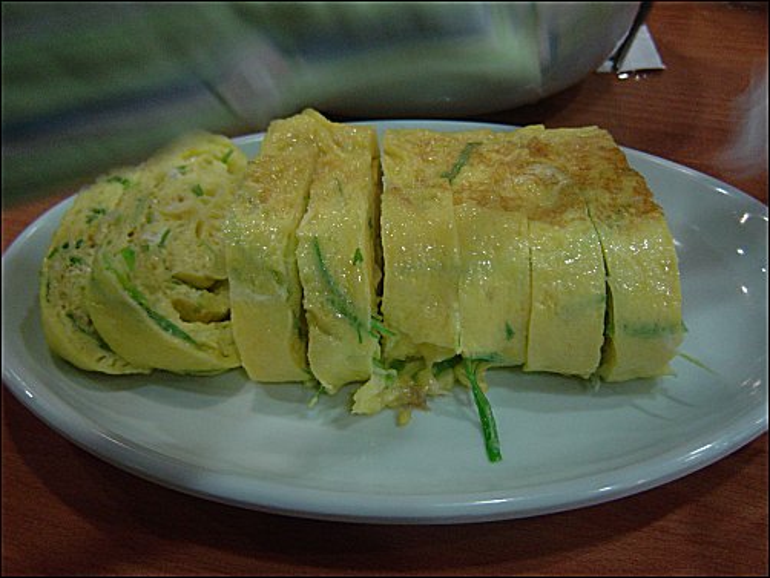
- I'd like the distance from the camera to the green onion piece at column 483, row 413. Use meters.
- 0.276 m.
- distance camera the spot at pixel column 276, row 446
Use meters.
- 0.273 m.
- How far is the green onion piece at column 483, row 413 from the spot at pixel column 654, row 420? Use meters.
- 0.043 m.
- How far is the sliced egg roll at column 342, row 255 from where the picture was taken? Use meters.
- 0.269 m.
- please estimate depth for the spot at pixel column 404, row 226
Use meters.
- 0.271 m.
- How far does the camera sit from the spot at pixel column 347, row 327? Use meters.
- 0.271 m.
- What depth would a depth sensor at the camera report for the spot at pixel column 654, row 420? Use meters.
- 0.273 m.
